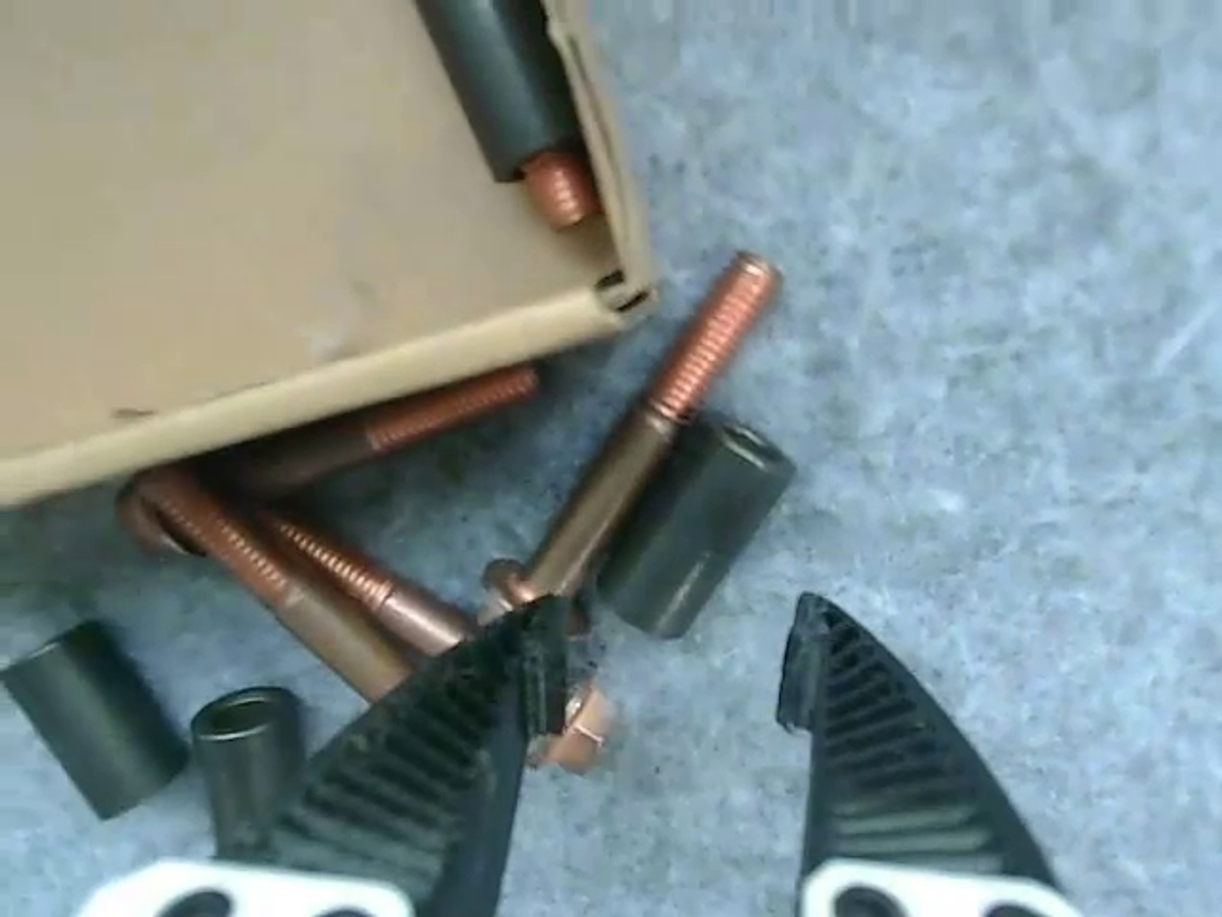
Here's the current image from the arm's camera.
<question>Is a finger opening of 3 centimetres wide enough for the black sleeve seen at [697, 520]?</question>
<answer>yes</answer>
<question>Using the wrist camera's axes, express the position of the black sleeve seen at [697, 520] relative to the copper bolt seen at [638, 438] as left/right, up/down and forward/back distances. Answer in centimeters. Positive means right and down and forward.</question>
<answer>[0.9, 1.3, -0.4]</answer>
